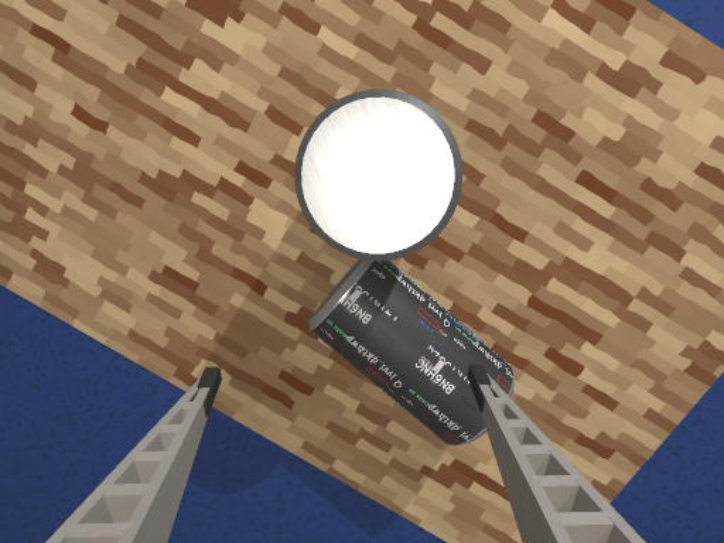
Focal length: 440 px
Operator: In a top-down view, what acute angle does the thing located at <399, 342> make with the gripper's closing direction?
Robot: 40°
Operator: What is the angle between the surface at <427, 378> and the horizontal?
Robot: 1°
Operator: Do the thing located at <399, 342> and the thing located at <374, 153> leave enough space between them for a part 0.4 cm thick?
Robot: Yes
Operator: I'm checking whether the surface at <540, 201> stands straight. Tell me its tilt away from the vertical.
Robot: 90°
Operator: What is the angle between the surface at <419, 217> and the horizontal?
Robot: 0°
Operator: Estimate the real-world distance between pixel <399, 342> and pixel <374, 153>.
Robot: 11.1 cm
